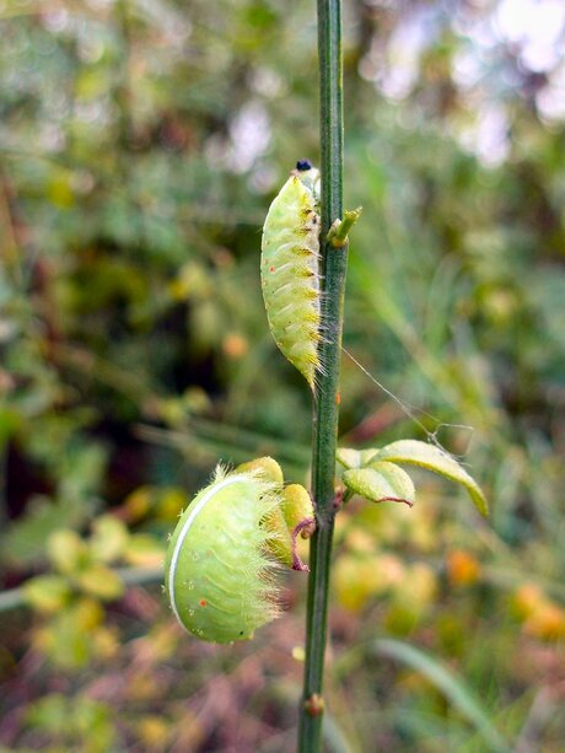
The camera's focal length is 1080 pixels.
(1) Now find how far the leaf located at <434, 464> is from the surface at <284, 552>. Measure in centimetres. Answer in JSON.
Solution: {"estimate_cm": 2.4}
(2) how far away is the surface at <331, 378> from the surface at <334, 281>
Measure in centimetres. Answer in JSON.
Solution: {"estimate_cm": 1.3}
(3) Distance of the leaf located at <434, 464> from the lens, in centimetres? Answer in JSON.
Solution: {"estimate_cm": 14.9}
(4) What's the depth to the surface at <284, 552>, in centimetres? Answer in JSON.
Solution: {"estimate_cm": 14.4}
